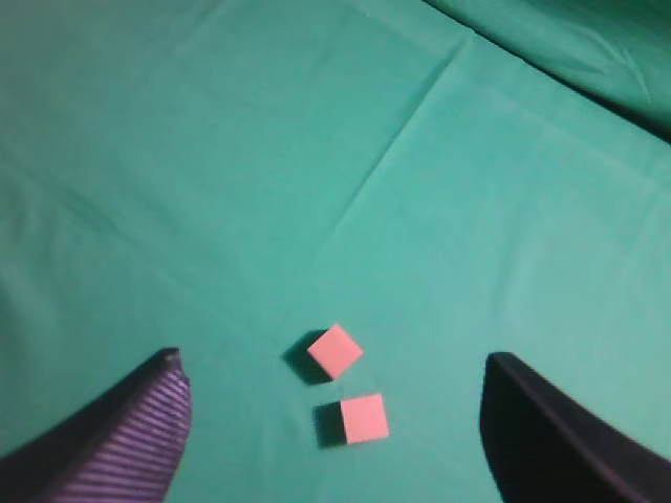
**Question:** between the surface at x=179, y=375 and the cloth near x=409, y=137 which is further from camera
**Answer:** the cloth near x=409, y=137

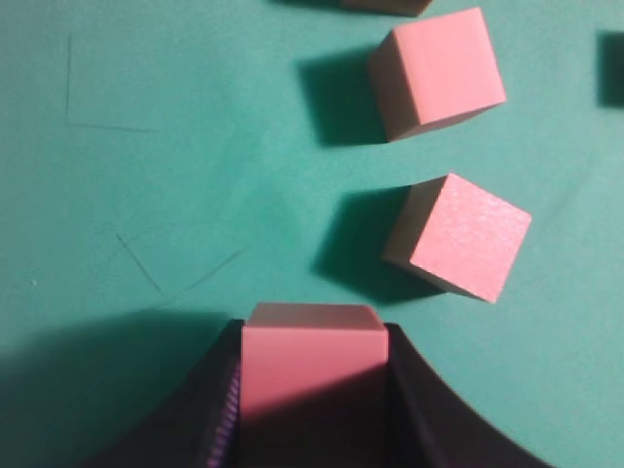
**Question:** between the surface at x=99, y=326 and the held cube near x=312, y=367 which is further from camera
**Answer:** the surface at x=99, y=326

